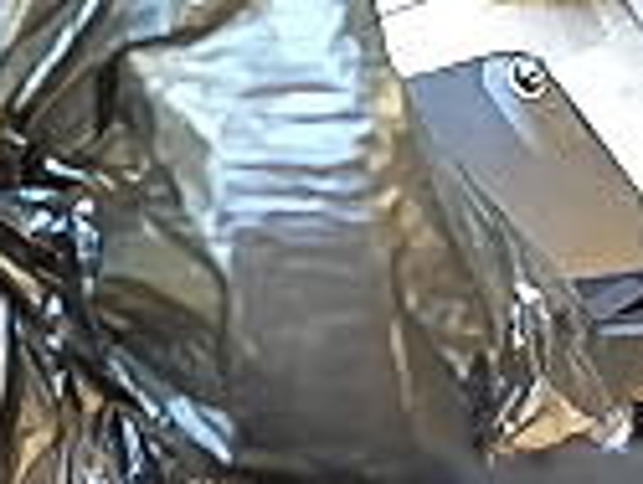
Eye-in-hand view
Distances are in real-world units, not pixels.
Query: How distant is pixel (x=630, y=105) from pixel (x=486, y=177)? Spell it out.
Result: sixty-seven centimetres
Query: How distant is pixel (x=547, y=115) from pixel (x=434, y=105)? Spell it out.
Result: fourteen centimetres
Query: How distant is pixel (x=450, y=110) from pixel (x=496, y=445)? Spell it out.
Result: fifty centimetres
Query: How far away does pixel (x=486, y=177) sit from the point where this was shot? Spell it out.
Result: fifty-five centimetres
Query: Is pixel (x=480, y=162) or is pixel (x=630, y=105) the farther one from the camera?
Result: pixel (x=630, y=105)
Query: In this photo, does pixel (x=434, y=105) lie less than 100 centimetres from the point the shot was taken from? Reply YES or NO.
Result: YES
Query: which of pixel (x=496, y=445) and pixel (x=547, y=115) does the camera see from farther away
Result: pixel (x=547, y=115)
